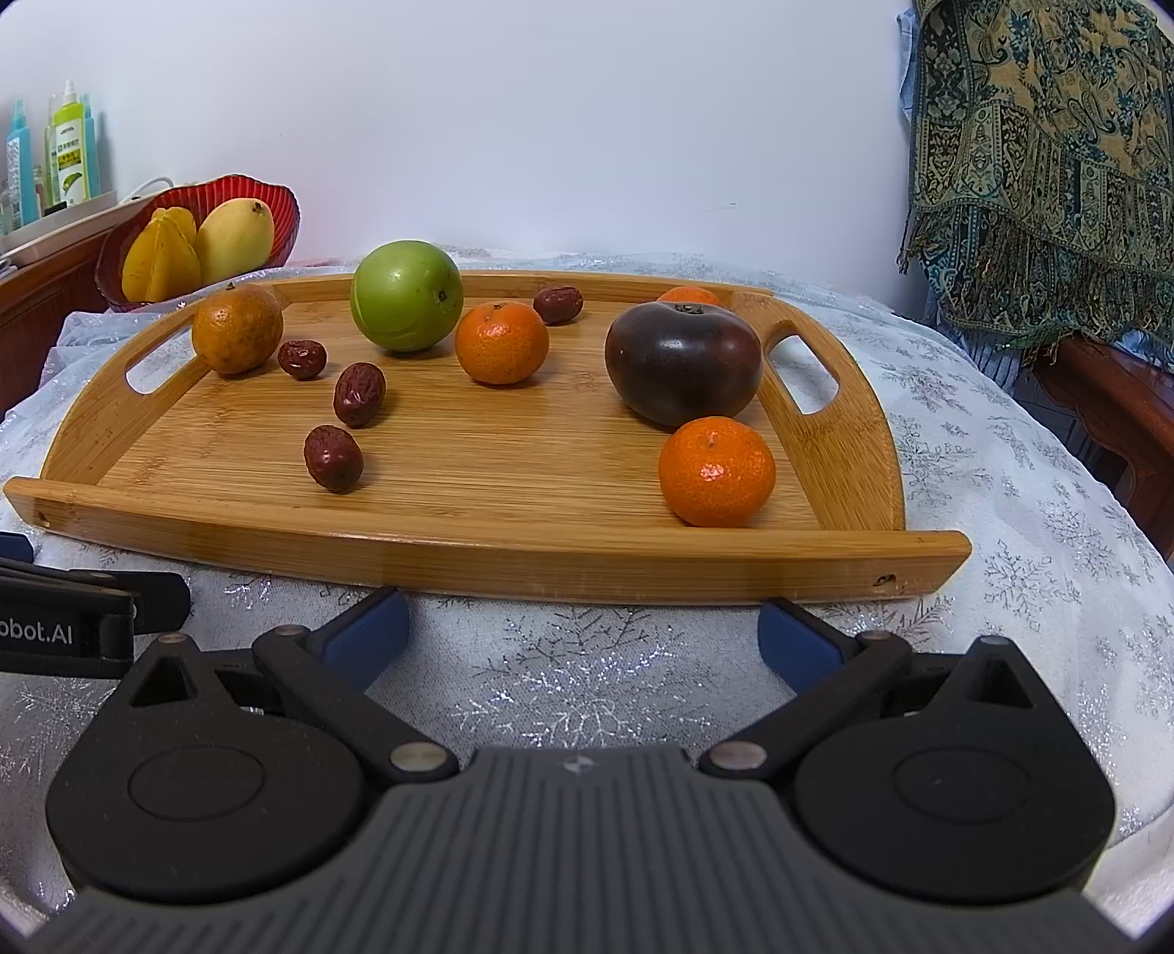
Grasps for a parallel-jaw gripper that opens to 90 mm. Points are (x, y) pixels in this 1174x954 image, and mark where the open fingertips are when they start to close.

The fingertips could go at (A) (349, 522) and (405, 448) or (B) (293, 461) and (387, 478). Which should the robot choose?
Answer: B

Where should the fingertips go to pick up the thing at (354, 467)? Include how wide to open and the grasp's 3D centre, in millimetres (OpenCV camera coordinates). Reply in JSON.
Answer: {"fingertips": [[293, 517], [371, 437]], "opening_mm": 51, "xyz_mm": [-89, 2, 183]}

